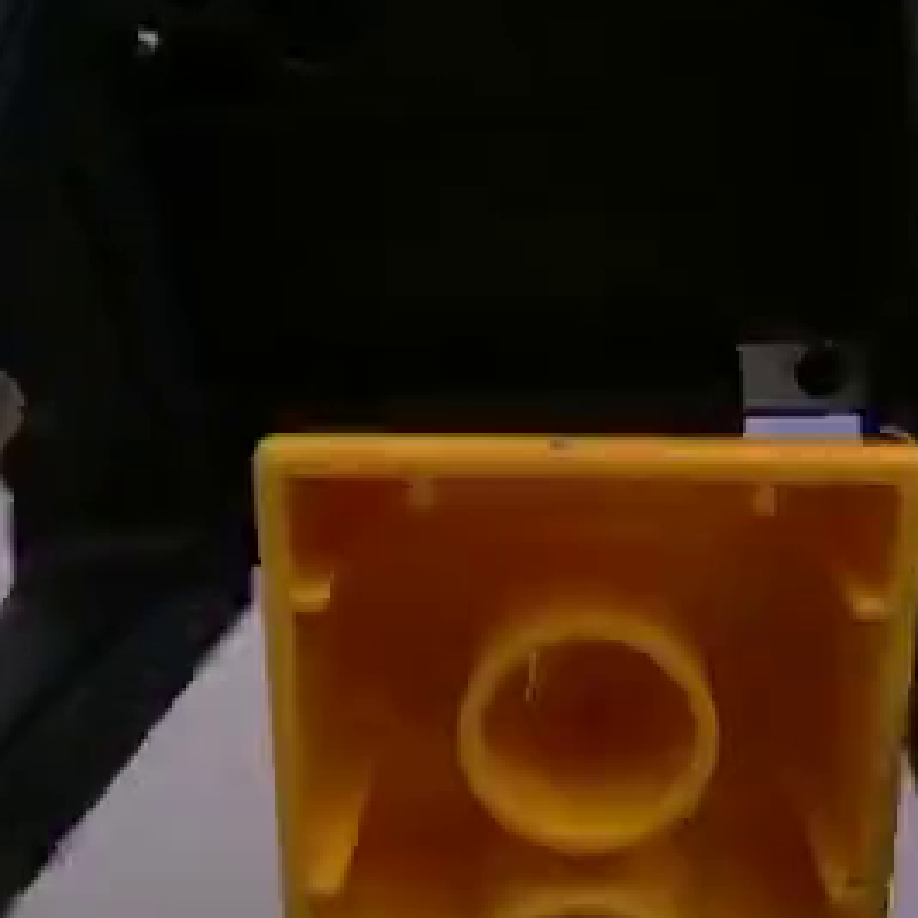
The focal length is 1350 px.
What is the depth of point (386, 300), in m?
0.12
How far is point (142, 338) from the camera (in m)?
0.11
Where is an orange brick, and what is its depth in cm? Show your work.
Pixel: (586, 878)
Opposite edges: (283, 888), (888, 888)
Apparent size = 888 - 283 = 605 px
Physical size: about 3.1 cm
Distance = focal length * physical size / apparent size = 1350 * 3.1 / 605 = 6.9 cm
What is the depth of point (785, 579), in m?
0.07
